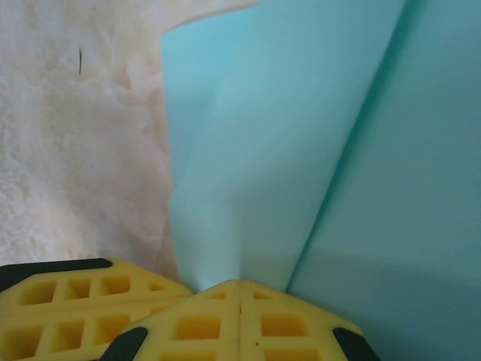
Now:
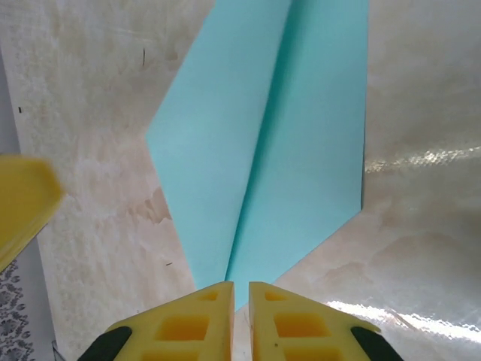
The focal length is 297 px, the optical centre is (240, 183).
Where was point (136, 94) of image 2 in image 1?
[72, 111]
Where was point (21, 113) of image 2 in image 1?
out of view
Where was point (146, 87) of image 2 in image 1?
[86, 108]
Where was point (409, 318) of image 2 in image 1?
out of view
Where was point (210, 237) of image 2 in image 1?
hidden
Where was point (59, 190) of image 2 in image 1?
moved
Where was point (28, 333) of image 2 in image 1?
out of view
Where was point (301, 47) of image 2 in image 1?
[370, 180]
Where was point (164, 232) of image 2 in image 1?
hidden
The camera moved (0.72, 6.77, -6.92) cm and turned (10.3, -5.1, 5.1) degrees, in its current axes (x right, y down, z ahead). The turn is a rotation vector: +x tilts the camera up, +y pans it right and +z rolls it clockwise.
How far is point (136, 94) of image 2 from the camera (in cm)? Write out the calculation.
Same point in image 1: (72, 111)
Lens distortion: small
Corrected for the turn = (72, 111) rotated by (-10.3, 5.1, -5.1) degrees = (105, 181)
Parallax in y = 181 - 94 = 87 px
Pixels from centre = 181 - 183 = -2 px
Depth = (focal length * move down - pixels from centre * move ahead) / parallax = (297 * 6.77 - (-2) * (-6.92)) / 87 = (2010.69 - 13.84) / 87 = 1996.85 / 87 = 23.0 cm
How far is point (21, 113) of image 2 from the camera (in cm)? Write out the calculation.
Same point in image 1: out of view, so can't triangulate
Depth: about 51.1 cm
